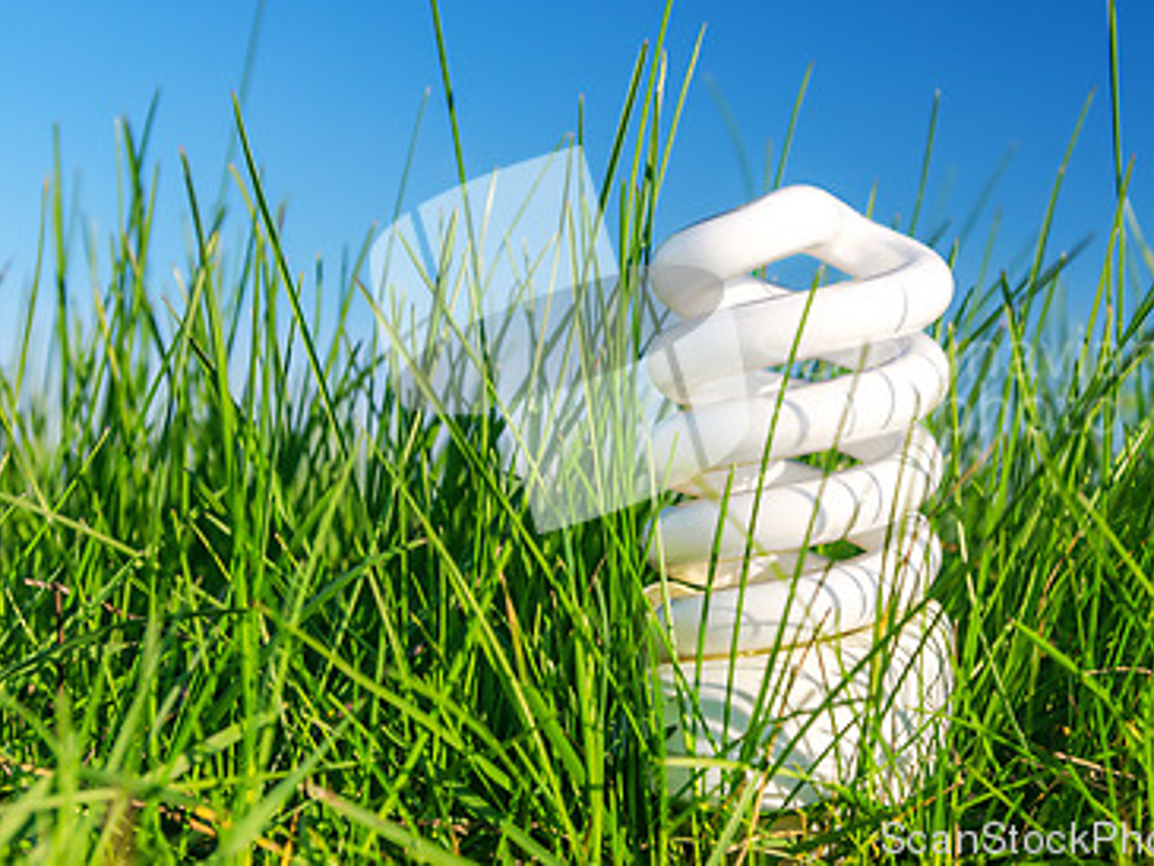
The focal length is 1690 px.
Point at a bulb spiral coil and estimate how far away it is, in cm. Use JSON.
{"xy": [791, 516], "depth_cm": 26.1}
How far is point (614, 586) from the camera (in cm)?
24.9
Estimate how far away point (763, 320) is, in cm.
25.6
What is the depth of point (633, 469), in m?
0.26
